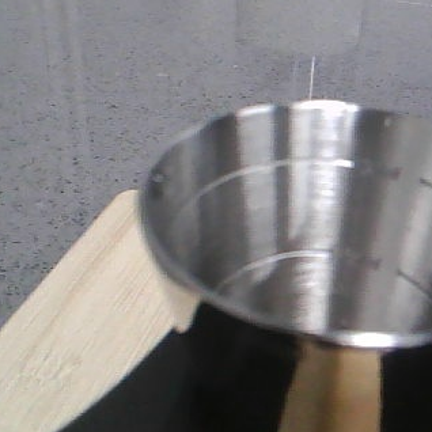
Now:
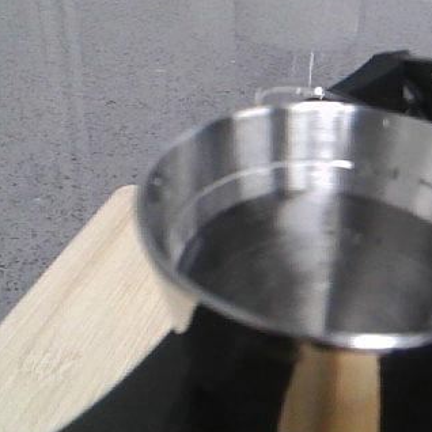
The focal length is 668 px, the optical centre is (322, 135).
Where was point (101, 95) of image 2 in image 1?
[102, 99]
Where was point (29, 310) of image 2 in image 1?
[30, 315]
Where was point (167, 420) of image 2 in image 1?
on the gripper
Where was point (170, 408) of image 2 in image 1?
on the gripper
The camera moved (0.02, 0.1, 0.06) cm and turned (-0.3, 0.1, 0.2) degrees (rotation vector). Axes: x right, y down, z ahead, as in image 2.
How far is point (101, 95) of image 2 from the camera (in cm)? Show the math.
Same point in image 1: (102, 99)
Lens distortion: small
With the camera's turn undone = (102, 99) rotated by (0.3, -0.1, -0.2) degrees = (101, 96)
Parallax in y = 96 - 95 = 1 px, too small to triangulate
Depth by eye ≈ 46.9 cm
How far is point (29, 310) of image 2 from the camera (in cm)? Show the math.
Same point in image 1: (30, 315)
Lens distortion: small
With the camera's turn undone = (30, 315) rotated by (0.3, -0.1, -0.2) degrees = (30, 312)
Parallax in y = 312 - 310 = 2 px, too small to triangulate
Depth by eye ≈ 26.3 cm
